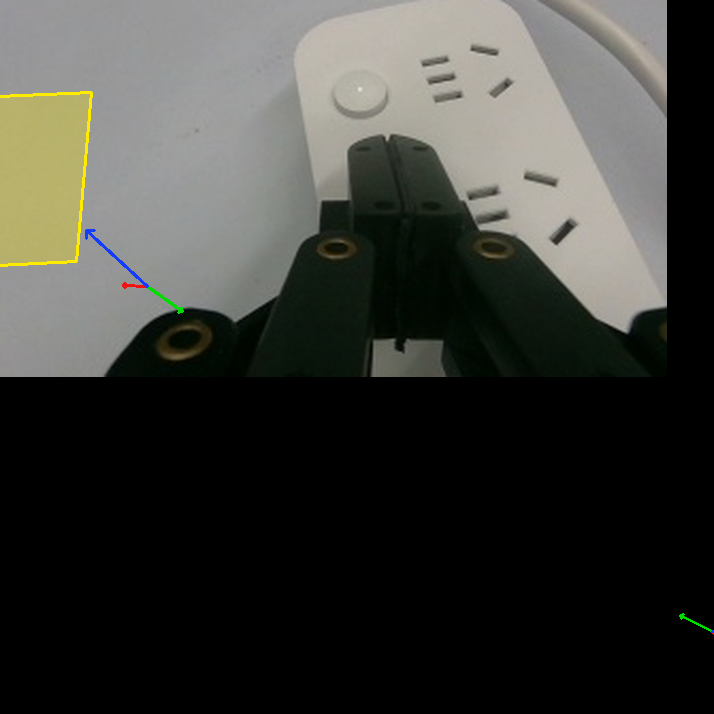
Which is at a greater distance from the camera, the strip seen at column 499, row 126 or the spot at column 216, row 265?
spot at column 216, row 265

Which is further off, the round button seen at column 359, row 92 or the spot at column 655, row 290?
round button seen at column 359, row 92

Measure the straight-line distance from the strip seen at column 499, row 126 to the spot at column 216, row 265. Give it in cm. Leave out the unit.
9.4

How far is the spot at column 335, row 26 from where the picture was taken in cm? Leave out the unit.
14.6

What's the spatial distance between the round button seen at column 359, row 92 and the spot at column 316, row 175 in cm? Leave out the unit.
3.0

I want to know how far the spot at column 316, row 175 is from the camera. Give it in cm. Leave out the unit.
11.4

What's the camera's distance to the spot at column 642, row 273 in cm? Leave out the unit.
9.9

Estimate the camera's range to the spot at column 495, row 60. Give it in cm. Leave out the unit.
12.9

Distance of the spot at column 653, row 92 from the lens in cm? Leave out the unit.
12.7

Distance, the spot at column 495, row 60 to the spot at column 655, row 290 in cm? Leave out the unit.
7.1

